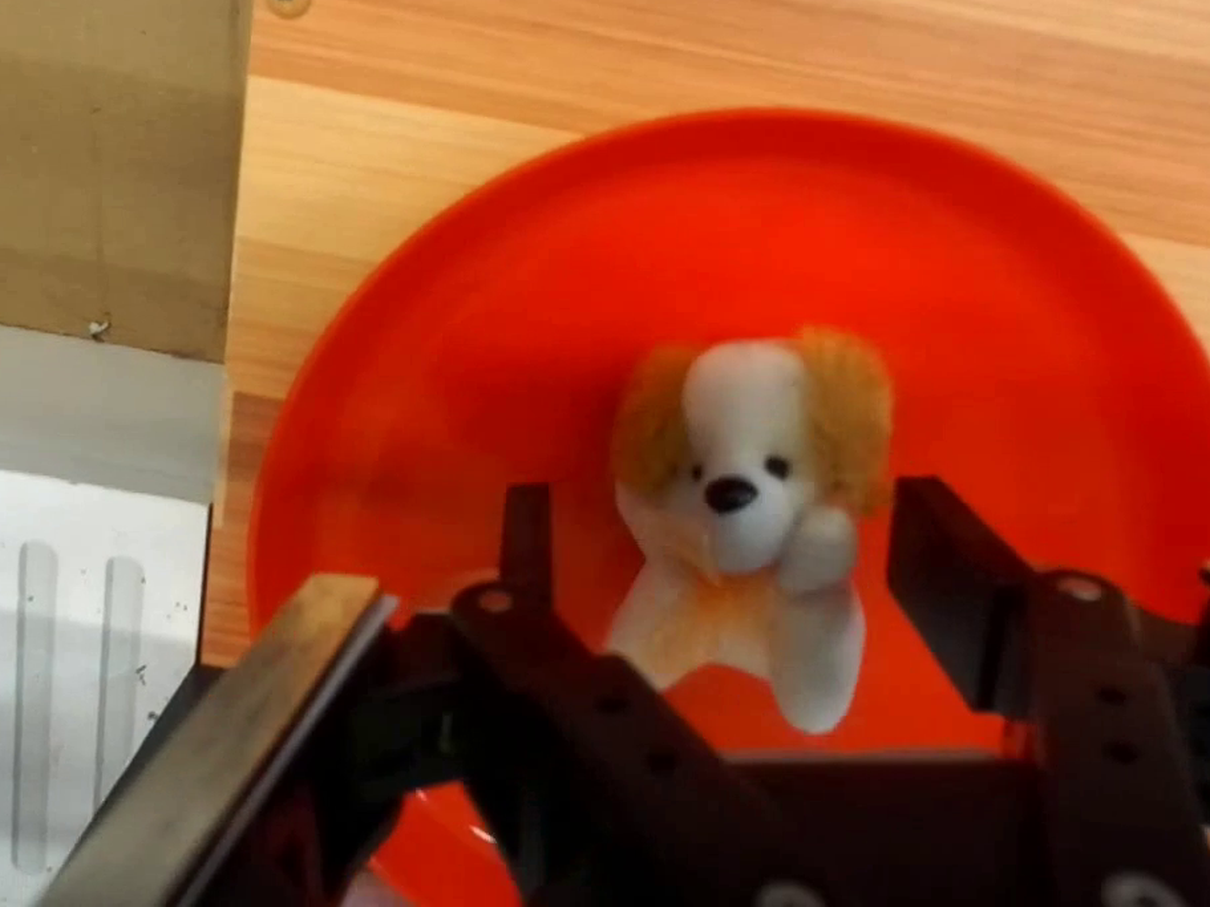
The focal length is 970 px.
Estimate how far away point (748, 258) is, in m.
0.183
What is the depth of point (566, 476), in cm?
20.0
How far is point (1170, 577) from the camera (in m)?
0.185
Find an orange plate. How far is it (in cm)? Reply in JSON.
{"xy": [995, 270], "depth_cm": 17.8}
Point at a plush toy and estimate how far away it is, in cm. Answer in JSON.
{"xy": [743, 523], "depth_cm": 17.6}
